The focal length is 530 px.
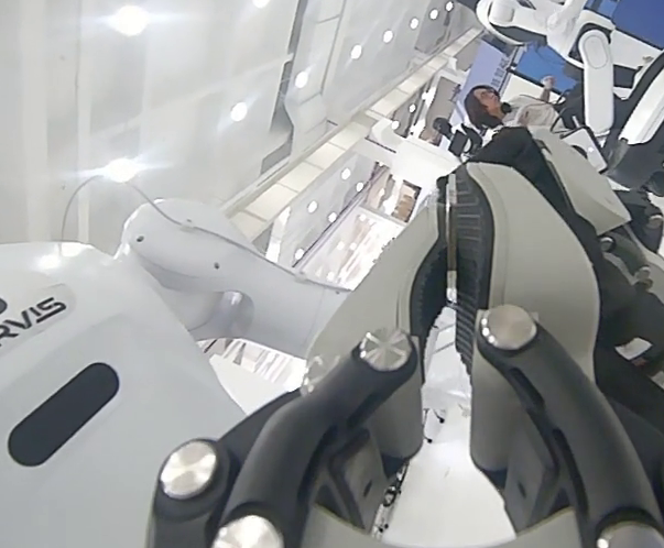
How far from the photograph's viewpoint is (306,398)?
0.085 m

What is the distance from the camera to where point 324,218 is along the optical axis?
5.977 m

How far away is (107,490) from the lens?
0.328m

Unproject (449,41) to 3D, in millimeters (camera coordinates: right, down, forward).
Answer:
(1457, -2906, 6218)

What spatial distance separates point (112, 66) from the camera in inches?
149.46

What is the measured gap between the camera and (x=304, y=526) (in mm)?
69

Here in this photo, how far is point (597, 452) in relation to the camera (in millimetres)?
67

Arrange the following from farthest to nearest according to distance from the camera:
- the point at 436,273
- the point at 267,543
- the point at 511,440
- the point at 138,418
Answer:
the point at 138,418 > the point at 436,273 > the point at 511,440 > the point at 267,543

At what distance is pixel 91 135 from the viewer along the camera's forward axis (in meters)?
3.935

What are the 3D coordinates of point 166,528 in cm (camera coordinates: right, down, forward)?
(-2.0, 3.2, 7.4)

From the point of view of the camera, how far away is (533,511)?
8.1 centimetres

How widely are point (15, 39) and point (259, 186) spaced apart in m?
2.819

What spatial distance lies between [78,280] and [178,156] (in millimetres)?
4592

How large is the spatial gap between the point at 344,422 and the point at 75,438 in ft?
0.963

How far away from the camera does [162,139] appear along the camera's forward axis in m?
4.471

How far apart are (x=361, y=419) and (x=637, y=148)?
87.76 inches

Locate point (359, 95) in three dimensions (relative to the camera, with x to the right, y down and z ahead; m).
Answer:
(0.336, -2.205, 6.385)

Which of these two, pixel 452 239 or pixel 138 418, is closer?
pixel 452 239

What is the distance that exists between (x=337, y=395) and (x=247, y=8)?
5044 mm

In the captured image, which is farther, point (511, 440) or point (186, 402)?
point (186, 402)

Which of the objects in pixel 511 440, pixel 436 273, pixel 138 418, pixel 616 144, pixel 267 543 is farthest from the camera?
pixel 616 144

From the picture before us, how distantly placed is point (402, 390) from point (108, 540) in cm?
29.4
